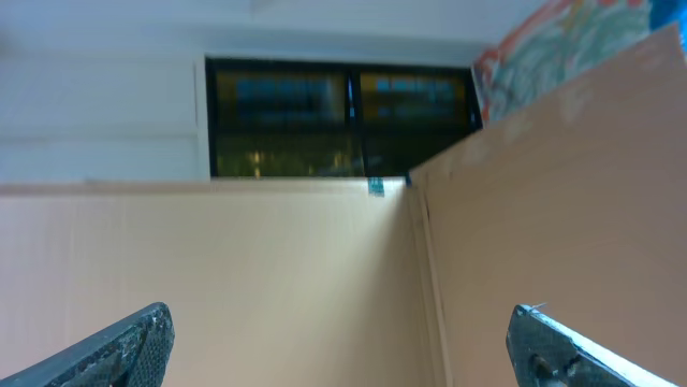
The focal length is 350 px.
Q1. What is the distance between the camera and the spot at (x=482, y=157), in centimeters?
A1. 77.6 cm

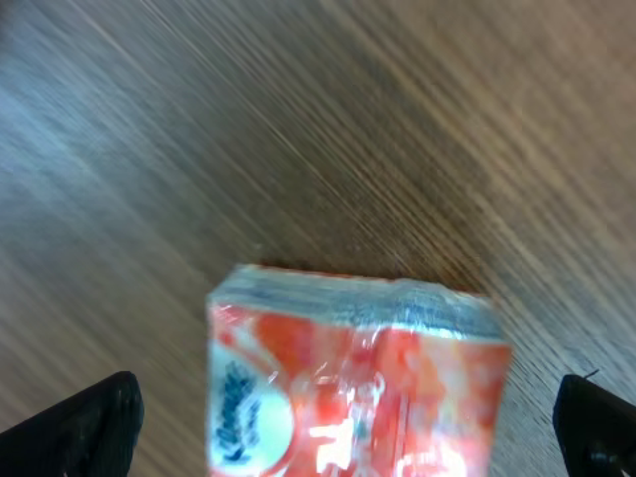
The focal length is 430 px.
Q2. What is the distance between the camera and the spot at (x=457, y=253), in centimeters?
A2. 11.7 cm

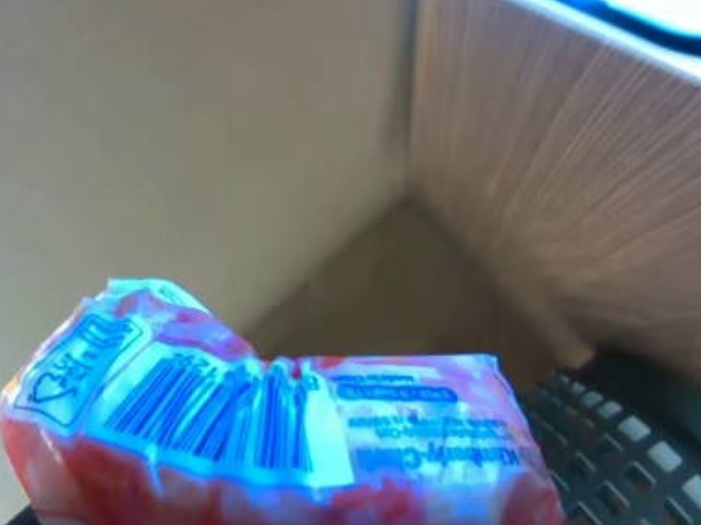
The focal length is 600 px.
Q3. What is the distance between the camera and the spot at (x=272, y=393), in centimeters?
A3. 6.9 cm

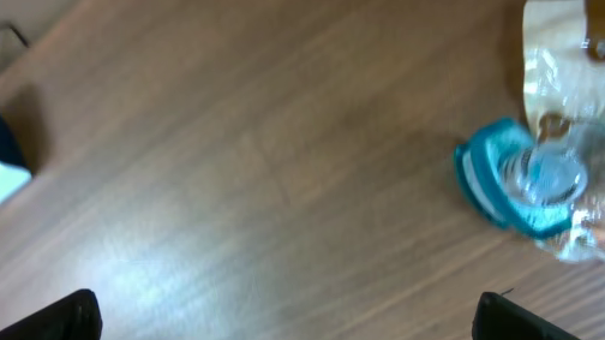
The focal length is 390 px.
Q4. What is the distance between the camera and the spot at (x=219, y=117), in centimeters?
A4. 42.9 cm

